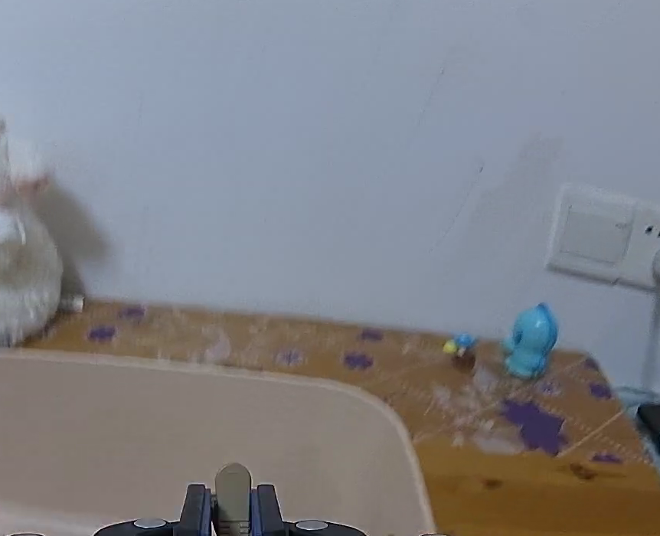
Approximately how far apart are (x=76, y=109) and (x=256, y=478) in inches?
16.92

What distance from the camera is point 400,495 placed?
21.4cm

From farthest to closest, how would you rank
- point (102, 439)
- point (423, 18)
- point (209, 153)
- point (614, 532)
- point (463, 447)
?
point (209, 153) > point (423, 18) > point (463, 447) > point (614, 532) > point (102, 439)

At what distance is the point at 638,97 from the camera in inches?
19.90

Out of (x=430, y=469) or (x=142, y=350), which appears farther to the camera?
(x=142, y=350)

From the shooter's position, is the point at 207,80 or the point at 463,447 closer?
the point at 463,447

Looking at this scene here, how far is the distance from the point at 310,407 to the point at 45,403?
0.137m

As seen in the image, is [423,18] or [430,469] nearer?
[430,469]

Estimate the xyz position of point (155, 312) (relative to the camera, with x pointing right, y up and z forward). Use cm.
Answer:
(-18.1, -4.4, 57.4)

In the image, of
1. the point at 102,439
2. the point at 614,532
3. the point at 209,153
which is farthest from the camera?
the point at 209,153

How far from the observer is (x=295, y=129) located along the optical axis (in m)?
0.534

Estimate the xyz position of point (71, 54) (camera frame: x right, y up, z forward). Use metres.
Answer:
(-0.246, 0.225, 0.505)

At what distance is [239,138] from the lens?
21.18 inches

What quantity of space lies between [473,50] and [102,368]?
0.431 meters

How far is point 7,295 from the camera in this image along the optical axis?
0.470 meters

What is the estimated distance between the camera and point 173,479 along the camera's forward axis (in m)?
0.274

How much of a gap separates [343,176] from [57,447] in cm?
37.0

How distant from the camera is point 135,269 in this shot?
23.10 inches

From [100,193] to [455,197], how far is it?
1.171 feet

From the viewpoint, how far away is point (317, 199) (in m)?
0.557

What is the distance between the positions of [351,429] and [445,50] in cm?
38.6

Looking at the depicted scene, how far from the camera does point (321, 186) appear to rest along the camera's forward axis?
552 millimetres

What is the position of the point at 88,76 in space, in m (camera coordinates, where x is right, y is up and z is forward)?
(-0.230, 0.200, 0.514)
